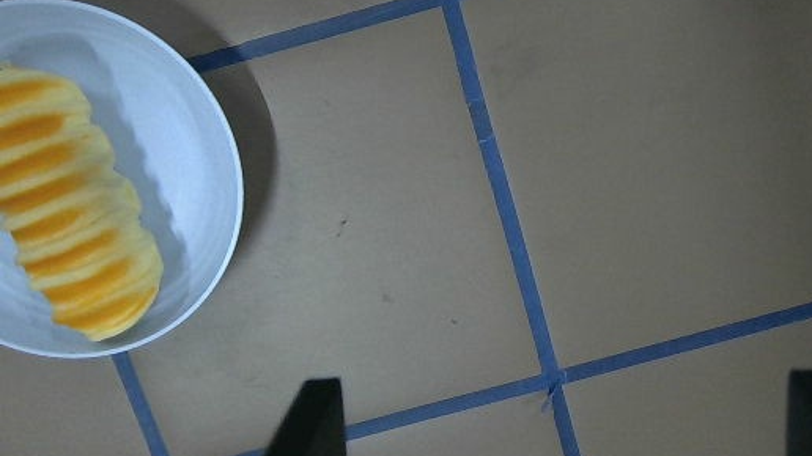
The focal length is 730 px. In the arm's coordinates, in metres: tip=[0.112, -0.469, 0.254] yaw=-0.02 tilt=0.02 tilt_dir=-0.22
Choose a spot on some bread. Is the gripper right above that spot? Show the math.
Bread: at (88, 253)
Going straight down, the gripper lands at: (520, 174)
Gap right in the picture ≈ -0.229 m
Gap up in the picture ≈ -0.029 m
Picture right, in the arm's axes = (cos(yaw), sin(yaw)) = (cos(-0.02), sin(-0.02)) = (1.000, -0.020)
Picture up, in the arm's axes = (-sin(yaw), cos(yaw)) = (0.020, 1.000)
Move = gap right × picture right + gap up × picture up = -0.229 × (1.000, -0.020) + (-0.029) × (0.020, 1.000) = (-0.230, -0.024) m
Goal = tip + move = (0.112, -0.469) + (-0.230, -0.024) = (-0.118, -0.493) m
Distance to move = √((-0.230)² + (-0.024)²) = 0.231 m
Lined up (within 0.02 m)? 0.231 ≥ 0.02, so no
